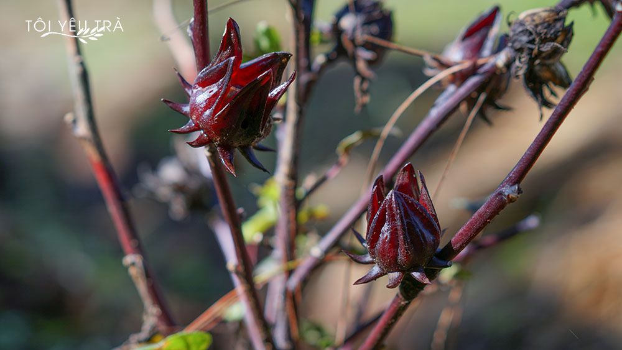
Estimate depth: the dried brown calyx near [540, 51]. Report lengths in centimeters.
31.0 cm

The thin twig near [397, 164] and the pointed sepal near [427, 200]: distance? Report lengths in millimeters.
67 mm

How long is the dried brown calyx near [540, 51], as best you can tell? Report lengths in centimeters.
3.9 cm

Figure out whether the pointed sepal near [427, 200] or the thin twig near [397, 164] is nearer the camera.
The pointed sepal

